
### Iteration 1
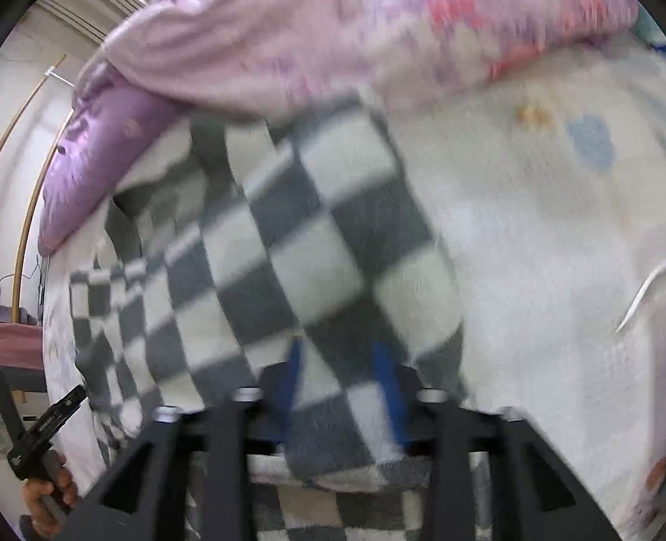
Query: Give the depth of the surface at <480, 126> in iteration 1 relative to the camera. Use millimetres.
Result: 170mm
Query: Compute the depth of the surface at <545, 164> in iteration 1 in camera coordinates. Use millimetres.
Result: 147mm

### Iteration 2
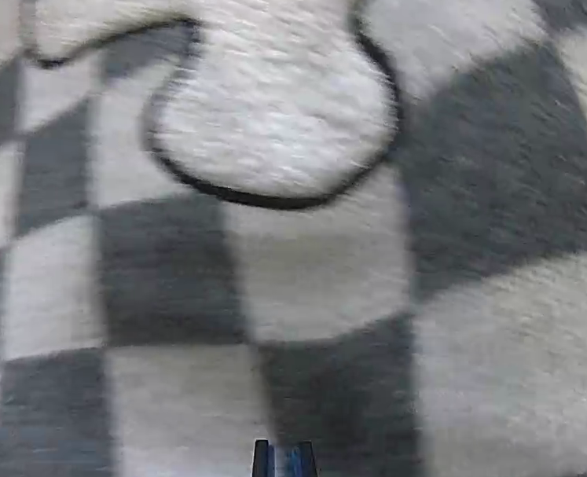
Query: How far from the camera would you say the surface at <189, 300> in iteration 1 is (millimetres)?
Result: 182mm
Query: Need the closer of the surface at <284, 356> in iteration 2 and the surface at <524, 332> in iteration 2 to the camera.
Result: The surface at <524, 332> in iteration 2
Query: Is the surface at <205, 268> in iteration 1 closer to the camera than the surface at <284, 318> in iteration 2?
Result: No
